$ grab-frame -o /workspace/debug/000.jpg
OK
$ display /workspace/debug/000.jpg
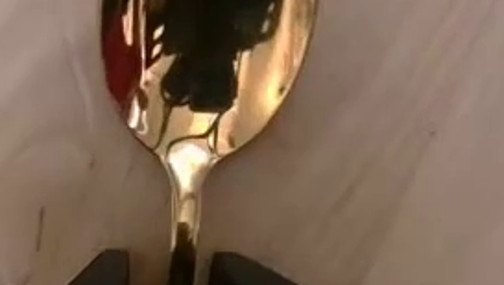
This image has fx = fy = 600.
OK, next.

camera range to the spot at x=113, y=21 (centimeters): 9.6
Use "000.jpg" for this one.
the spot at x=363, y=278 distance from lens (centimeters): 11.4
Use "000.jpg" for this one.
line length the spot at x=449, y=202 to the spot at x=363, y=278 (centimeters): 2.1
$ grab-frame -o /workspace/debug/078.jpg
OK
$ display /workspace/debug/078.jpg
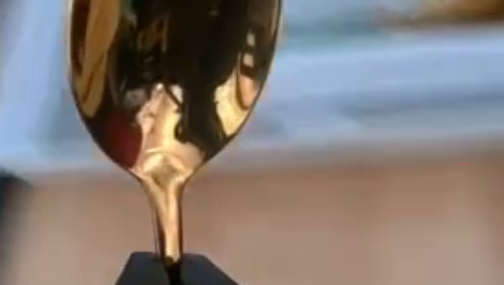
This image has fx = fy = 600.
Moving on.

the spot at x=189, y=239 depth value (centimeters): 36.4
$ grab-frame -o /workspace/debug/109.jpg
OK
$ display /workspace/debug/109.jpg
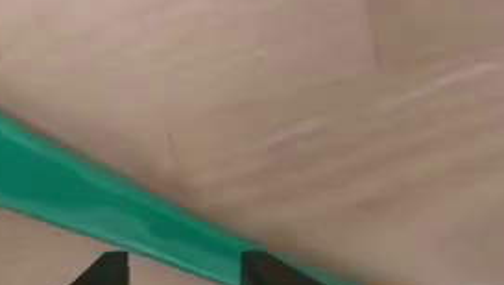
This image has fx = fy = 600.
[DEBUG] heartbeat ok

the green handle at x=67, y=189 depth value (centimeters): 12.4
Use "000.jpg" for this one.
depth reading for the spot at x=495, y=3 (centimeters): 11.7
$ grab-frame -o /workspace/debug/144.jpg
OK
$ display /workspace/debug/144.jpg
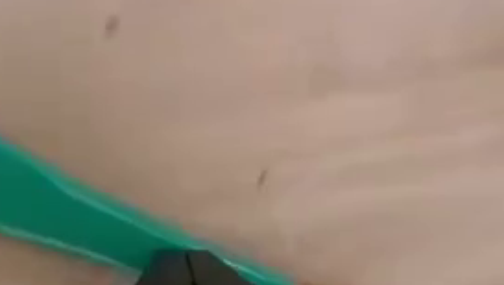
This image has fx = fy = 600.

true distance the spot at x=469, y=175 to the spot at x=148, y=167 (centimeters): 7.2
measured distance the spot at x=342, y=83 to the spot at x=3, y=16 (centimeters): 6.8
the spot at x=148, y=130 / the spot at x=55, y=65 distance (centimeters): 2.1
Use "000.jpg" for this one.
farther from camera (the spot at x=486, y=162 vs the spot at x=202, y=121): spot at x=486, y=162
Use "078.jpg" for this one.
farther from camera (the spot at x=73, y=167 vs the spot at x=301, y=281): spot at x=73, y=167
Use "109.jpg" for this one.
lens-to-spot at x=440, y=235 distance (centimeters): 12.3
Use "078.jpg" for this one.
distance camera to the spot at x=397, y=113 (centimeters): 34.6
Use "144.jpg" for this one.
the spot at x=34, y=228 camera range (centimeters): 10.2
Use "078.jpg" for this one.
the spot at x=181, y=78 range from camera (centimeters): 9.7
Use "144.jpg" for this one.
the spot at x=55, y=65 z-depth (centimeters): 10.5
